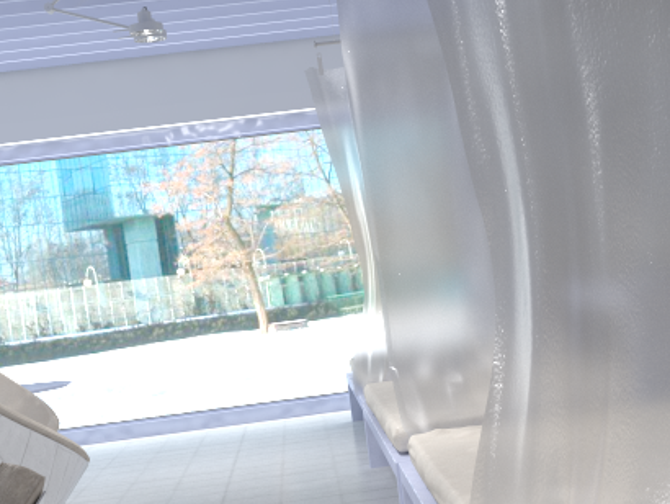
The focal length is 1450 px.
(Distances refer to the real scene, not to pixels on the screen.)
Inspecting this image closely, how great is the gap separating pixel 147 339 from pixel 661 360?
9155mm

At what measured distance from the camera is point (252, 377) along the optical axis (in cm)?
1128

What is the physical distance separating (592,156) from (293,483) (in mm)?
4364

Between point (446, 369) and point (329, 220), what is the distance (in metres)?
6.83

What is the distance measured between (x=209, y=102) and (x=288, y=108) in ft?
1.67

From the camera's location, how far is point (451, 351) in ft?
14.9

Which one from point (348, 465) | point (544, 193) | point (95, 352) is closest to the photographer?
point (544, 193)

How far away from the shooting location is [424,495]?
381cm

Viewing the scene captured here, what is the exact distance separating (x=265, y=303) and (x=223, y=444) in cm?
286

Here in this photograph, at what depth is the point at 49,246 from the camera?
1125 cm

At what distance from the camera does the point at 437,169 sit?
4536mm

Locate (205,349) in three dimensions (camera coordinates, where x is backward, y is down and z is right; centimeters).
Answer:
(-1127, 76, -100)

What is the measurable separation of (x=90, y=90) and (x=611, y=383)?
7.56 meters

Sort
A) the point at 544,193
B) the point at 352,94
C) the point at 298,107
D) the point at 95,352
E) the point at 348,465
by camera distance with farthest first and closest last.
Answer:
the point at 95,352
the point at 298,107
the point at 348,465
the point at 352,94
the point at 544,193

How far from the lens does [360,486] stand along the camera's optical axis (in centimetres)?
613

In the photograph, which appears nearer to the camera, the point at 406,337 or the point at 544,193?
the point at 544,193

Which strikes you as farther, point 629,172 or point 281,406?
point 281,406

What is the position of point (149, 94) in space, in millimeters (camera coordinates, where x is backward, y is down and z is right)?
(-9520, -1014, -1193)

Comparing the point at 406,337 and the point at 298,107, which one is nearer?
the point at 406,337

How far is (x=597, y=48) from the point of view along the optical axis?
92.1 inches

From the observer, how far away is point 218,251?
11284 millimetres

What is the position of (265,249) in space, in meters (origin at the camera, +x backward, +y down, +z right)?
(-11.30, -0.02, -0.53)

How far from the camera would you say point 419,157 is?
4522mm
